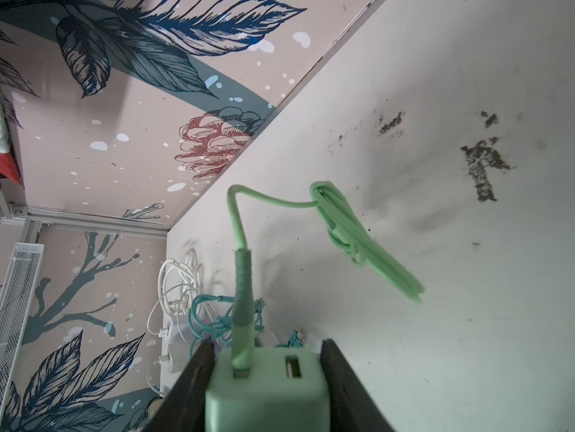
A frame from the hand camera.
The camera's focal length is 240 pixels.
Q: What's the distance from my viewpoint to the spot at pixel (550, 56) (m)? Return JSON.
A: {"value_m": 0.182}
Q: Seen from the camera, which is farther off, the spot at pixel (412, 73) or the spot at pixel (107, 135)? Return JSON.
A: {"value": "spot at pixel (107, 135)"}
Q: Is the camera closer to the spot at pixel (53, 51) than to the spot at pixel (491, 403)? Return JSON.
A: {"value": false}
Q: If you measured straight from the spot at pixel (412, 73) to the spot at pixel (107, 135) with a ruler, what would you get (m)? Return JSON.
A: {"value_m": 0.537}
Q: camera to the spot at pixel (362, 350) distance pls
Report lengths in m. Return JSON.
A: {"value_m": 0.251}
Q: What depth does the camera see the spot at pixel (385, 147) at (m)? Return JSON.
A: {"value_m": 0.263}
Q: I need the actual distance from the spot at pixel (362, 350) to the spot at pixel (491, 403), not the on-screen one. Report lengths in m. Return JSON.
A: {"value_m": 0.097}
Q: dist the spot at pixel (385, 147) to the spot at pixel (53, 51) (m)? Return JSON.
A: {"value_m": 0.468}
